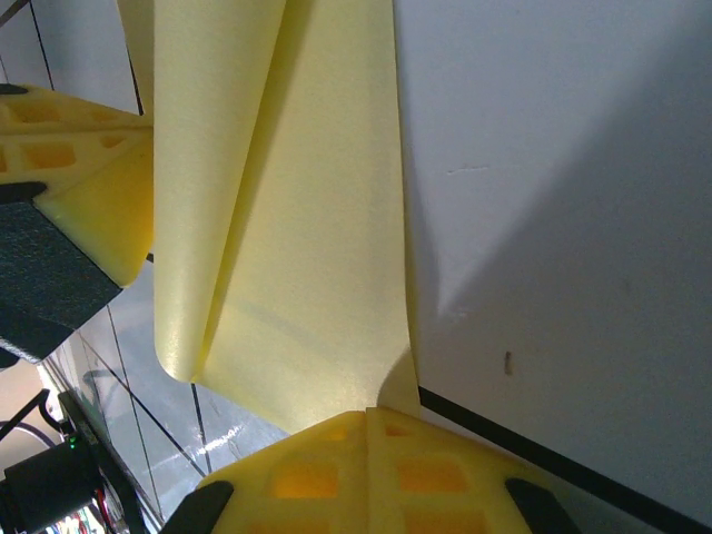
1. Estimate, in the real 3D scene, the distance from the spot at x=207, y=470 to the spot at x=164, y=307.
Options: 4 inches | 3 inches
4 inches
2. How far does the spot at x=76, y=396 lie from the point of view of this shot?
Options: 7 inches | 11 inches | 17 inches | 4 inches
17 inches
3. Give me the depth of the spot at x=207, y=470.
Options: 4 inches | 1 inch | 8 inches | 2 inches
8 inches
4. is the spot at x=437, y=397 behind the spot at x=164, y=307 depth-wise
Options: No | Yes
No
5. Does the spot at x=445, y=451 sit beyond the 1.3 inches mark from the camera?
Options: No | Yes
Yes
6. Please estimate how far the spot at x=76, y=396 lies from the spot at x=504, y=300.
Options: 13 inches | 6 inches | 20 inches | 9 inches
20 inches
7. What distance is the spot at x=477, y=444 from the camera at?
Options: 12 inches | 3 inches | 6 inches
3 inches
